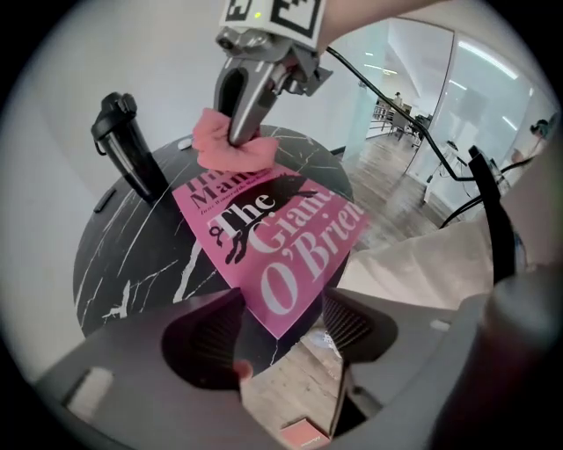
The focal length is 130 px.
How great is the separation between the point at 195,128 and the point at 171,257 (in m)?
0.164

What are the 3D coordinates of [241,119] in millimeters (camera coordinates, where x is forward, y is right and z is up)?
(117, -45, 112)

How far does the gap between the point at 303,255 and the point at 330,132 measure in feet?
4.812

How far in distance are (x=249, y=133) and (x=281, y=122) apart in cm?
95.2

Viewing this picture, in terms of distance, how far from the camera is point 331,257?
115 millimetres

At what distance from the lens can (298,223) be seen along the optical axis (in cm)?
13.6

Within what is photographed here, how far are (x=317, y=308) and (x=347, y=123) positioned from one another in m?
1.688

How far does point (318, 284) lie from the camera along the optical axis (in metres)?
0.101

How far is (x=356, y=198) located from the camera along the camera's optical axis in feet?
3.915

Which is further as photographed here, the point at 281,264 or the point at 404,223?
the point at 404,223

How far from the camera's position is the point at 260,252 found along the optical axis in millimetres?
117

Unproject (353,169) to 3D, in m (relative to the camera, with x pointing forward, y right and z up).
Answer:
(1.489, 0.868, 0.685)

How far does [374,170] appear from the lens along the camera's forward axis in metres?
1.507

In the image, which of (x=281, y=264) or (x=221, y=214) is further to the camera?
(x=221, y=214)

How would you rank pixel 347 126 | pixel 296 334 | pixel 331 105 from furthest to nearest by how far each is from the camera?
pixel 347 126
pixel 331 105
pixel 296 334

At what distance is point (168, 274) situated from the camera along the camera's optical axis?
0.127m

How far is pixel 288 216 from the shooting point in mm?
142
